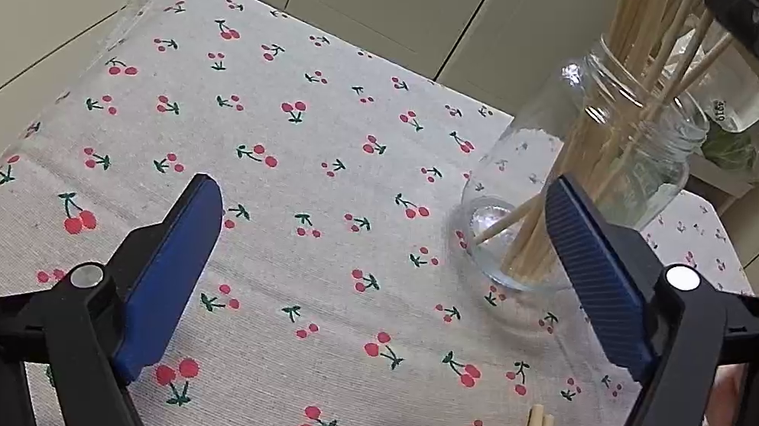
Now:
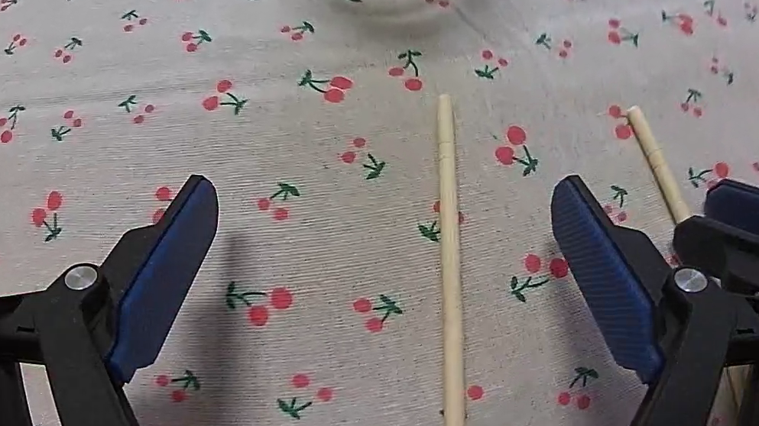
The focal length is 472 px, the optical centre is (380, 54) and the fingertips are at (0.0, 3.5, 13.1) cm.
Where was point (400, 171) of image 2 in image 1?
out of view
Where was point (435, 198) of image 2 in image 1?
out of view
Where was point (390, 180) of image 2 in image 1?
out of view
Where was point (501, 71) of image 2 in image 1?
[576, 396]
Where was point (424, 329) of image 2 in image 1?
out of view
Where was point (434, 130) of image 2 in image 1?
out of view
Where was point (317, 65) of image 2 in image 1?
[457, 349]
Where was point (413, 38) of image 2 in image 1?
[525, 352]
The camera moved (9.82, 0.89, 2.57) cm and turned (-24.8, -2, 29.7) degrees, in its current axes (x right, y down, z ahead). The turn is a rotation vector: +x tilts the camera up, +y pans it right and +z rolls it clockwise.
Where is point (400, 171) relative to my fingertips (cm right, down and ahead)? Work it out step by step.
Match in image 1: out of view, so can't triangulate
Estimated depth ≈ 14.4 cm
Right of the camera = (x - centre x) × depth / focal length = (400 - 380) × 14.4 / 472 = 0.6 cm
Down from the camera = (y - centre y) × depth / focal length = (171 - 54) × 14.4 / 472 = 3.6 cm
Offset = (right, down, depth) - fingertips = (0.6, 3.6, 14.4) - (0.0, 3.5, 13.1) = (0.6, 0.1, 1.3) cm
Would the fingertips close on that exact spot? maybe
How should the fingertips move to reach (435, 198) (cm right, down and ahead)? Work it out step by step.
Match in image 1: out of view, so can't triangulate
Estimated depth ≈ 13.9 cm
Right of the camera ≈ 1.7 cm
Down from the camera ≈ 4.4 cm
Offset = (right, down, depth) - fingertips = (1.7, 4.4, 13.9) - (0.0, 3.5, 13.1) = (1.7, 0.9, 0.8) cm
Would the fingertips close on that exact spot? maybe
